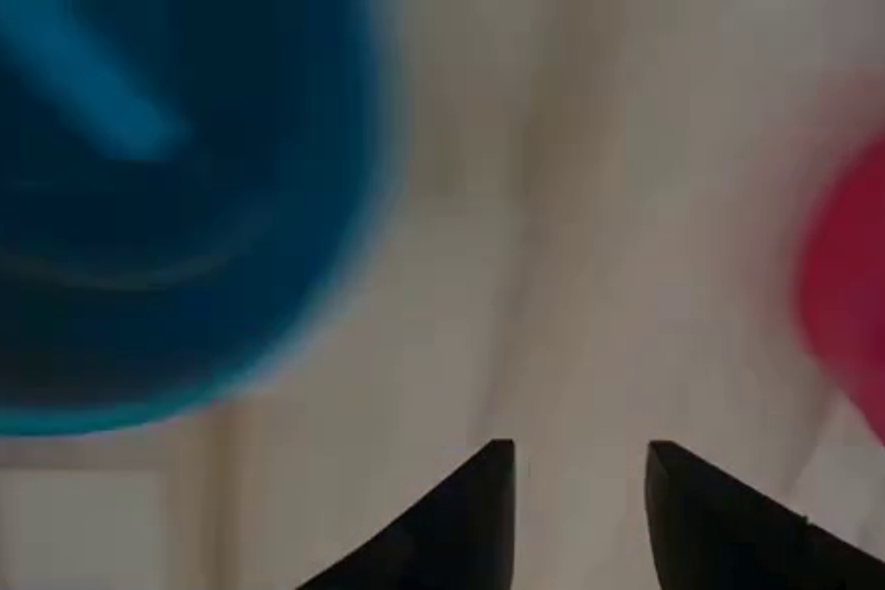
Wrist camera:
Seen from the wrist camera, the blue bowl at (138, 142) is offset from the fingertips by 9.9 cm left.
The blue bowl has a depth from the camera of 14.3 cm.
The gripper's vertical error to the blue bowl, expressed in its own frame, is 5.4 cm up.
